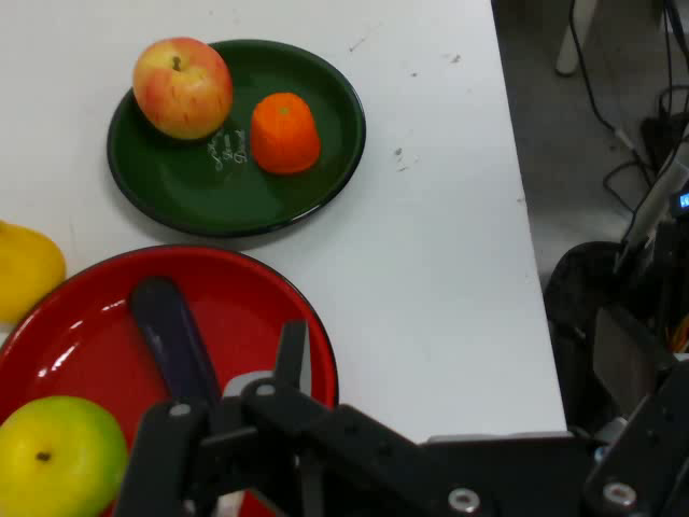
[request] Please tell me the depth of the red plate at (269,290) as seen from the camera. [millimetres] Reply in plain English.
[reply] The red plate at (269,290) is at a depth of 487 mm.
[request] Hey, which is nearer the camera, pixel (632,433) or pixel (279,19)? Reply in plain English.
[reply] Measured from the camera, the closer of pixel (632,433) and pixel (279,19) is pixel (632,433).
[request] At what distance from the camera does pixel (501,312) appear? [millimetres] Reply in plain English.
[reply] From the look of it, pixel (501,312) is 505 mm from the camera.
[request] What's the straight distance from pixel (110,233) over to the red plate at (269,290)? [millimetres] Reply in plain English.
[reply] A straight line from pixel (110,233) to the red plate at (269,290) would be 158 mm long.
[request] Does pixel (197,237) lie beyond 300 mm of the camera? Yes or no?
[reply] Yes
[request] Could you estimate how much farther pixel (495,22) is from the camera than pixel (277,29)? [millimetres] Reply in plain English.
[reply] The distance from the camera to pixel (495,22) exceeds that to pixel (277,29) by 816 mm.
